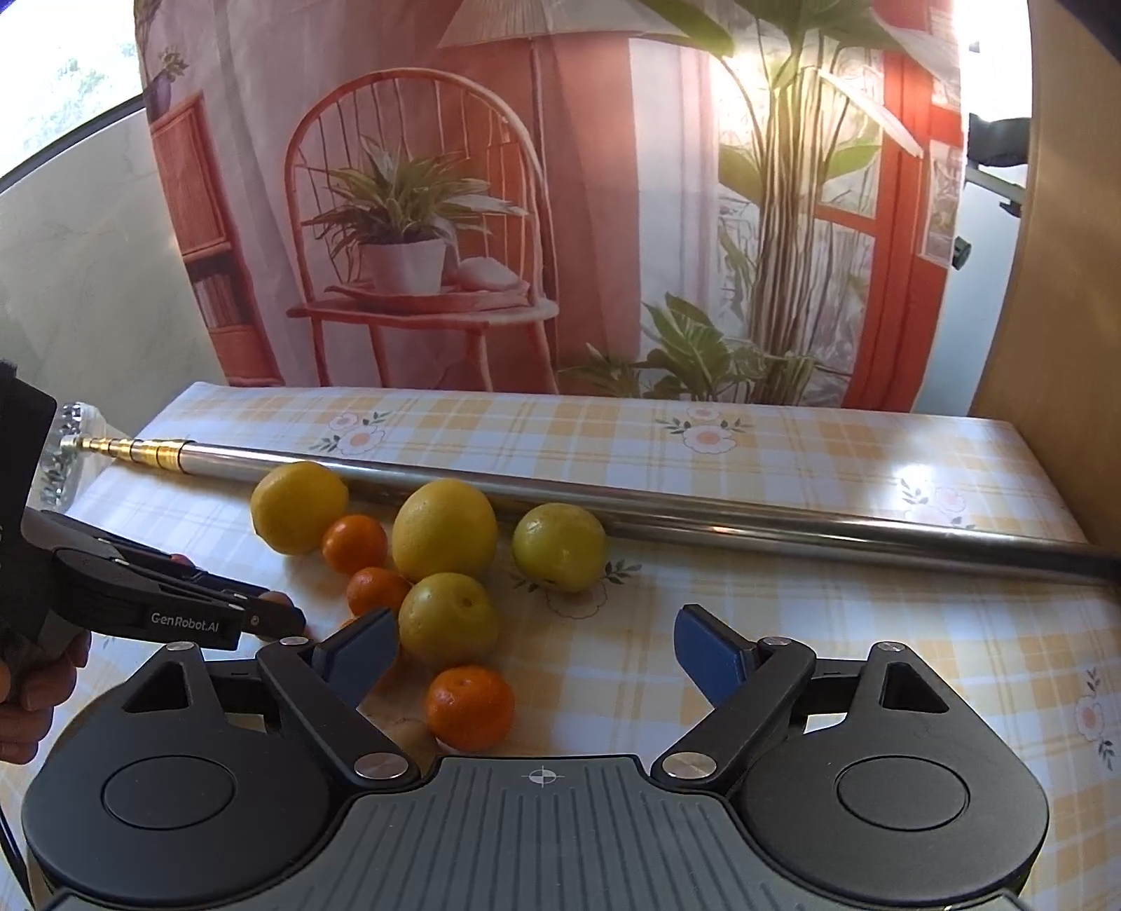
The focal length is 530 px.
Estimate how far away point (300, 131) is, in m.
0.555
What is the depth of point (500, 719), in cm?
19.8
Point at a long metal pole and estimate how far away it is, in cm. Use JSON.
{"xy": [628, 514], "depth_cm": 28.0}
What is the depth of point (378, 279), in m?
0.703
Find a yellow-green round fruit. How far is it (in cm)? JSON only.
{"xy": [558, 539], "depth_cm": 25.0}
